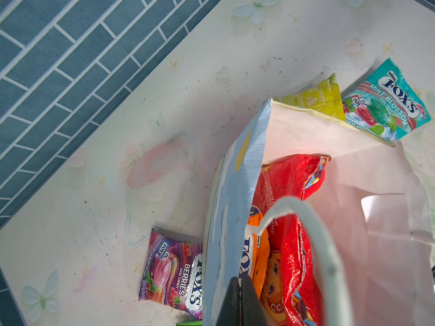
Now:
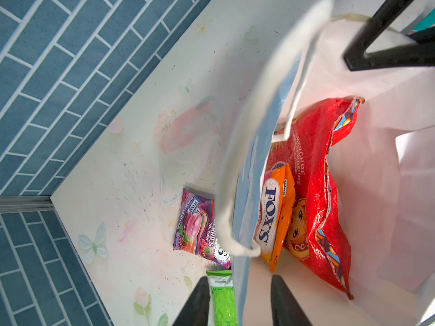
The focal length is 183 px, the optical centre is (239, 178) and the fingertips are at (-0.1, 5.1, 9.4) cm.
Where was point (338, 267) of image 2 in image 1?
out of view
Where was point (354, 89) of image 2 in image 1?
[321, 148]
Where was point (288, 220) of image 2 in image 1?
[263, 275]
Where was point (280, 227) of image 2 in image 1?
[255, 284]
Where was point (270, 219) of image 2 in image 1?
[244, 272]
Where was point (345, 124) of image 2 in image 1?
[314, 182]
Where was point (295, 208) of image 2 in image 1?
[270, 260]
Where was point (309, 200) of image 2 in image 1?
[284, 262]
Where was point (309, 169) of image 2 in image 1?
[282, 223]
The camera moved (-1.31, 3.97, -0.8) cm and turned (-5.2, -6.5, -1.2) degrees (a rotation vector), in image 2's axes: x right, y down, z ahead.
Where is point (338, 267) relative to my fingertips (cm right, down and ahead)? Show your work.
Same point in image 1: out of view, so can't triangulate
Depth: about 19.2 cm
Right of the camera: about 10.4 cm
Down from the camera: about 8.7 cm
Offset = (right, down, depth) - fingertips = (10.4, 8.7, 19.2) - (-0.1, 5.1, 9.4) = (10.5, 3.6, 9.8) cm
Would the fingertips close on that exact spot? no
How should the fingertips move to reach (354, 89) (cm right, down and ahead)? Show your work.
Same point in image 1: (321, 148)
Lens distortion: small, but non-square pixels can throw off triangulation
Depth: about 19.6 cm
Right of the camera: about 12.3 cm
Down from the camera: about -8.9 cm
Offset = (right, down, depth) - fingertips = (12.3, -8.9, 19.6) - (-0.1, 5.1, 9.4) = (12.4, -14.0, 10.2) cm
Would the fingertips close on that exact spot? no
